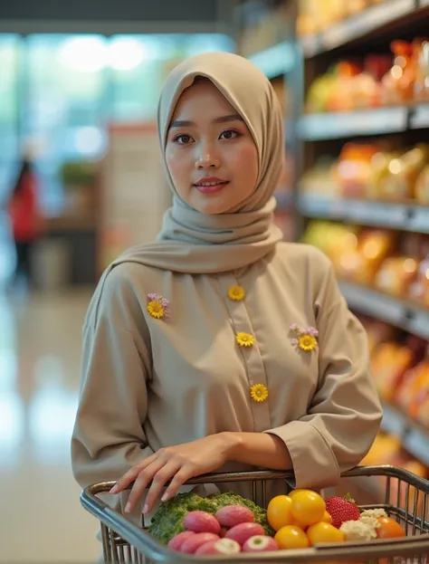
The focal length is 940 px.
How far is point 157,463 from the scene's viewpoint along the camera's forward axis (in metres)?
1.72

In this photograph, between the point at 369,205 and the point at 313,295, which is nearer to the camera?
the point at 313,295

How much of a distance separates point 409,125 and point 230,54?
1687 mm

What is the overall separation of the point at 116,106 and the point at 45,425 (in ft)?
27.7

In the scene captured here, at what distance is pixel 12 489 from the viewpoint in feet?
15.2

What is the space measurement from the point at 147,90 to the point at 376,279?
32.8 ft

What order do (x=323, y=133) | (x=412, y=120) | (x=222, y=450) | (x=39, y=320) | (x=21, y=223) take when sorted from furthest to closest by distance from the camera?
(x=21, y=223) → (x=39, y=320) → (x=323, y=133) → (x=412, y=120) → (x=222, y=450)

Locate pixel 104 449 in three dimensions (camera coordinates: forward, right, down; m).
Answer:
(1.89, -0.22, 0.34)

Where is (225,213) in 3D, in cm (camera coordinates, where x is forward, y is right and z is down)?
(204, 2, -15)

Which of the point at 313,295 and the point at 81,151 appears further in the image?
the point at 81,151

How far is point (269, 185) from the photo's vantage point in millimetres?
2115

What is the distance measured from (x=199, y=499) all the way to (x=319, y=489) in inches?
13.0

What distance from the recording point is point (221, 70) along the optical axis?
1919 millimetres

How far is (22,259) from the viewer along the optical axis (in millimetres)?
12484

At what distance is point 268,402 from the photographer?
6.41ft

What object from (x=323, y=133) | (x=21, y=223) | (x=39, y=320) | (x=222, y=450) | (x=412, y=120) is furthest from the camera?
(x=21, y=223)

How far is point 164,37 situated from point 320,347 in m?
11.8

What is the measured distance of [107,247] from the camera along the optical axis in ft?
39.6

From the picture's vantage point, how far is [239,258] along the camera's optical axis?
2018 millimetres

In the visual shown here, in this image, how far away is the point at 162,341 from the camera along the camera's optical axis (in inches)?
75.0

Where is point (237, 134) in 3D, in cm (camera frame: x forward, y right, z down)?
(196, 5, -31)

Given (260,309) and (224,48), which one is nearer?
(260,309)

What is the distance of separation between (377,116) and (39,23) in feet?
32.1
